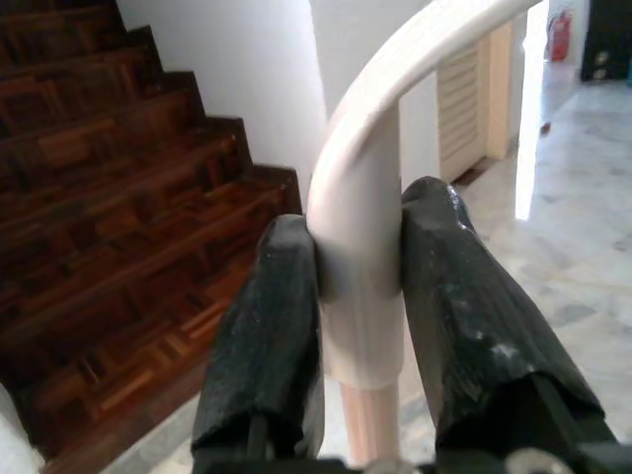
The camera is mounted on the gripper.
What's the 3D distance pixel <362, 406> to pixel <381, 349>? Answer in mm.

22mm

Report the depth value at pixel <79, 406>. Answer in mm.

859mm

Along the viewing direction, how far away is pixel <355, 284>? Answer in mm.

86mm

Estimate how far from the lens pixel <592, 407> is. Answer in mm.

83mm

